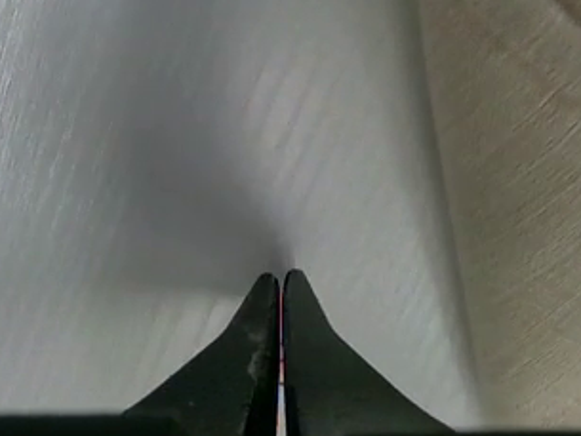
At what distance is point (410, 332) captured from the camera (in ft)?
0.55

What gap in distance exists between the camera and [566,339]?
0.546 feet

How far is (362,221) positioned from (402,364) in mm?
39

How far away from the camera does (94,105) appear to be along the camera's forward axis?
0.13 meters

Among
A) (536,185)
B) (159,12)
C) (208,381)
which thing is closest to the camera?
(208,381)

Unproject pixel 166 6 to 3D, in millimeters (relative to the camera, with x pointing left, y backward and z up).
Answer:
(21, -125, 36)

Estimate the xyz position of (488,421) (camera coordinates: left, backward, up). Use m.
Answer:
(-0.047, -0.179, -0.048)

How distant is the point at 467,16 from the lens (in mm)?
133

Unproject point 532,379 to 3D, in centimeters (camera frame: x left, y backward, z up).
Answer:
(-5.5, -17.0, -3.7)

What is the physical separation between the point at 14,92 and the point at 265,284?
0.06 meters

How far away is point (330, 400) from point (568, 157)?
0.09 meters

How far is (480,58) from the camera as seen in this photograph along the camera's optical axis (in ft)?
0.45

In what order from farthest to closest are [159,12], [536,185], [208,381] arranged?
[536,185]
[159,12]
[208,381]

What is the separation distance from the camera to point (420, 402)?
0.581 ft

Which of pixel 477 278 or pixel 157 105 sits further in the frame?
pixel 477 278

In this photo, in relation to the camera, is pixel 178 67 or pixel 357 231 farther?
pixel 357 231

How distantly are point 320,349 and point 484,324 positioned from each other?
0.07 m

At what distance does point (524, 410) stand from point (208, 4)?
4.57 inches

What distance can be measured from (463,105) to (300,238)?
4.1 cm

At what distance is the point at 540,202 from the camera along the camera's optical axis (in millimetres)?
150

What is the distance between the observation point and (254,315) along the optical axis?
120 millimetres

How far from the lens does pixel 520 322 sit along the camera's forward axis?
0.16 metres

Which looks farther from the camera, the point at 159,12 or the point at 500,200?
the point at 500,200
